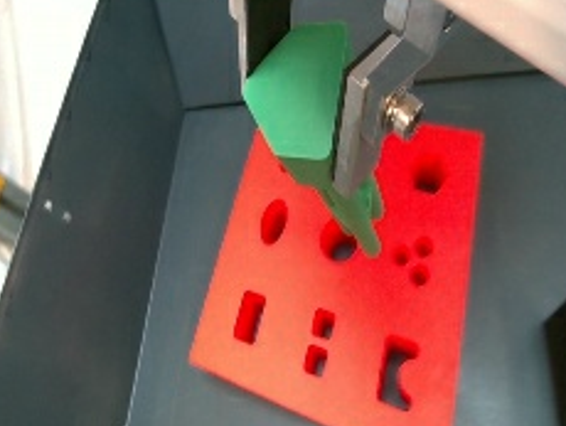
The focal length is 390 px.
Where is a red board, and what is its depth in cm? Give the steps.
Location: (358, 348)
Edge pixels: (216, 277), (463, 304)
Apparent size = √((463 - 216)² + (304 - 277)²) = 248 px
Actual size ≈ 22.7 cm
Distance = focal length × actual size / apparent size = 390 × 22.7 / 248 = 35.7 cm
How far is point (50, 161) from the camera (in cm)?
37.7
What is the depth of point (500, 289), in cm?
35.9
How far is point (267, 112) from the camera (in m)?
0.139
